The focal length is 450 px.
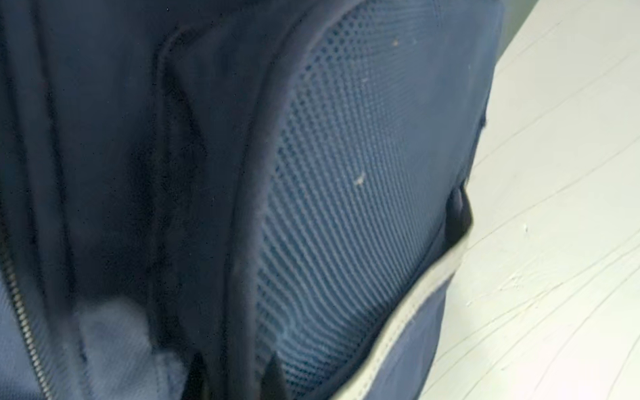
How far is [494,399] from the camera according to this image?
2.622 feet

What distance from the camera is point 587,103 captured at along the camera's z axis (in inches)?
30.64

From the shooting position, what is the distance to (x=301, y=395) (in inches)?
4.44

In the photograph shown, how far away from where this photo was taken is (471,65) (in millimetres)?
153

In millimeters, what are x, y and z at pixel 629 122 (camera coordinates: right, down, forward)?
(438, -115, 757)

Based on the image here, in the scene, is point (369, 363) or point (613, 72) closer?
point (369, 363)

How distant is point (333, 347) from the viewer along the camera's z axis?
0.121 meters

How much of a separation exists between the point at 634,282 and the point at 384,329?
721 millimetres

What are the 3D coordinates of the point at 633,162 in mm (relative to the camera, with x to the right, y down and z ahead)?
(435, -59, 753)

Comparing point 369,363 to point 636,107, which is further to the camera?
point 636,107

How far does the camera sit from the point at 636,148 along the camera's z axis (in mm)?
752

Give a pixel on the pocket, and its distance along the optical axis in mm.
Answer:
(355, 187), 113 mm

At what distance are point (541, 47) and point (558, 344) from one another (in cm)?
42.6

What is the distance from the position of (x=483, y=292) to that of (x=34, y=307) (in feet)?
2.607

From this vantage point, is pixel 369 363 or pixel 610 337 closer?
pixel 369 363

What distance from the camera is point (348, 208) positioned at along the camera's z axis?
0.372 feet

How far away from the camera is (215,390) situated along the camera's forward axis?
0.285 ft

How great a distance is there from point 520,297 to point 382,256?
72.5 centimetres
